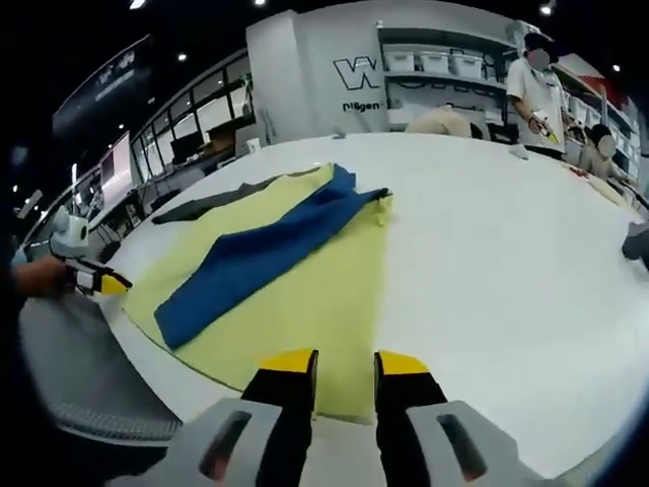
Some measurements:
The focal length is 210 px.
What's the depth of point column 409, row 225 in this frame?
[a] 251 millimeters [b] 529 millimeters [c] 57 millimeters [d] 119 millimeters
[a] 251 millimeters
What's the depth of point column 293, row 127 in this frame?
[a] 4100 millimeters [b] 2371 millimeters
[b] 2371 millimeters
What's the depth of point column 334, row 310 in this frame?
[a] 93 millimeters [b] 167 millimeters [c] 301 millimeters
[b] 167 millimeters
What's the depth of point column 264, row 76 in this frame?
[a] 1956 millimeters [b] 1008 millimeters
[a] 1956 millimeters
